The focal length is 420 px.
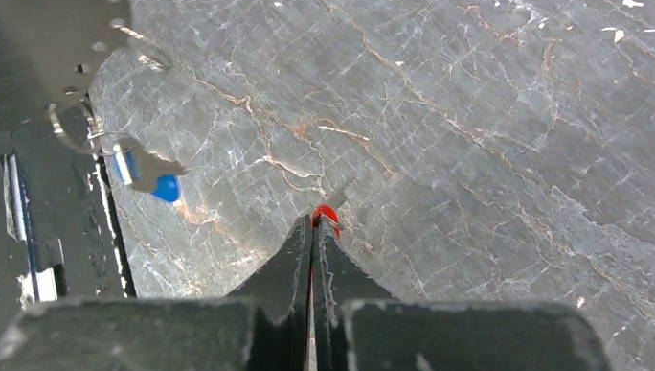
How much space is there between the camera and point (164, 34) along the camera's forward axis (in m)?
0.314

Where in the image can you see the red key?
(327, 213)

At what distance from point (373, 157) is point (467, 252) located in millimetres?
76

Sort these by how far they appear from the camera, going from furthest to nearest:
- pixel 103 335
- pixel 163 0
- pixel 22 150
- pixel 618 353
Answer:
pixel 163 0 → pixel 22 150 → pixel 618 353 → pixel 103 335

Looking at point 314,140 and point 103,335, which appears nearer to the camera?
point 103,335

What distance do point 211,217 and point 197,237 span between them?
0.049 feet

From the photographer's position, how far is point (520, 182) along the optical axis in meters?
0.231

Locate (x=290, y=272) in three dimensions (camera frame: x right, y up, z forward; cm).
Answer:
(-0.8, -1.9, 9.3)

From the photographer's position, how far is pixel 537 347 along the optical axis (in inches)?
1.23

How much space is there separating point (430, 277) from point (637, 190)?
4.59 inches

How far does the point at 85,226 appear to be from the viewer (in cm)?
27.3

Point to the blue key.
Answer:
(164, 187)

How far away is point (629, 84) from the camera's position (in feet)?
0.775

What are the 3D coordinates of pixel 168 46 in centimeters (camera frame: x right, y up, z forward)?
(-12.1, 10.6, 30.9)

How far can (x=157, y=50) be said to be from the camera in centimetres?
31.0

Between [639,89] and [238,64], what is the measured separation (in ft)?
0.811

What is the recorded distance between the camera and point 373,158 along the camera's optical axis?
251 mm

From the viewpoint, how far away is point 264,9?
0.993ft

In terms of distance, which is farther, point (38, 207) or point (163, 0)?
point (163, 0)
